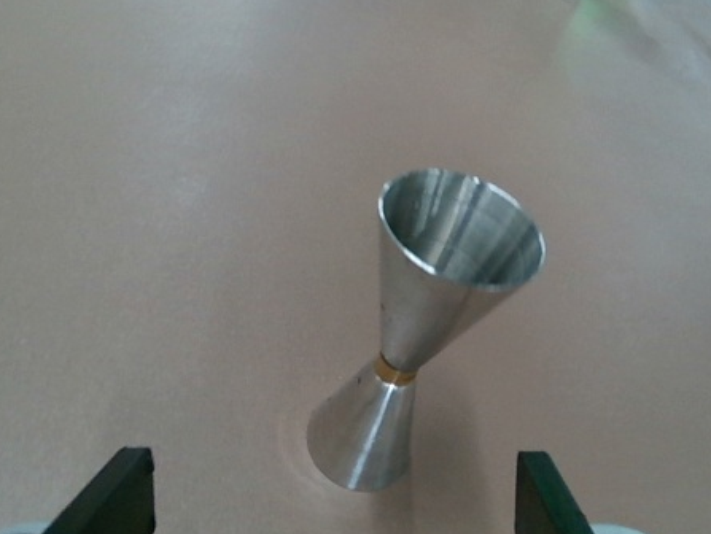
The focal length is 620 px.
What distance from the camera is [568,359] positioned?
30.6 centimetres

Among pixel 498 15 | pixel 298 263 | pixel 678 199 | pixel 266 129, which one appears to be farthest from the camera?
pixel 498 15

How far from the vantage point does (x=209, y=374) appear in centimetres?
24.9

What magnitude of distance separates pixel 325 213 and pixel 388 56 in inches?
8.54

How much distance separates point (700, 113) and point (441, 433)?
50.2 centimetres

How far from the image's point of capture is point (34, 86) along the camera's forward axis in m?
0.345

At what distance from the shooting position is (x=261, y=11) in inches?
19.17

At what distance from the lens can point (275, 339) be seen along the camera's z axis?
0.269 metres

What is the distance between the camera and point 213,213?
313 mm

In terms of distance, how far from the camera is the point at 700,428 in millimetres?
298

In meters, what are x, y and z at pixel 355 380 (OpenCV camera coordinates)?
(0.000, 0.042, 0.231)

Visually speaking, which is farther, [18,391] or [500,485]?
[500,485]

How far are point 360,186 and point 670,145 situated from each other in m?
0.319

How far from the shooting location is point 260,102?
1.296 feet

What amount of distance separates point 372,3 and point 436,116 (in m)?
0.188

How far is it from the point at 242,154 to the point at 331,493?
20.0cm

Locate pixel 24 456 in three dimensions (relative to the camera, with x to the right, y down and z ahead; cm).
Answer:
(-10.9, 6.2, 21.0)

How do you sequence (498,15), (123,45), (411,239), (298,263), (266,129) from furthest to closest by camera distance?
(498,15), (123,45), (266,129), (298,263), (411,239)

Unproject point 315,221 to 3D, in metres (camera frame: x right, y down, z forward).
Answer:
(-0.021, -0.024, 0.328)

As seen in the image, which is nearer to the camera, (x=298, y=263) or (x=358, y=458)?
(x=358, y=458)

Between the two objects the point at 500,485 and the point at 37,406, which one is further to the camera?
the point at 500,485

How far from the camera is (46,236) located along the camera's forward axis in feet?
0.903

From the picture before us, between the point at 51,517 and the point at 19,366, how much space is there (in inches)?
2.33
